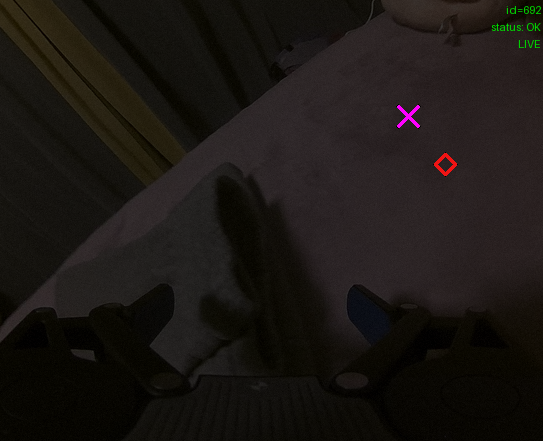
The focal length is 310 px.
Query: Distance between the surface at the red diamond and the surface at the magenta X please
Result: ~2.7 inches
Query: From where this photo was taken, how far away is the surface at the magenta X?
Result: ~10.0 inches
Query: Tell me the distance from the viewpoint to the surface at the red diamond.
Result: ~8.2 inches
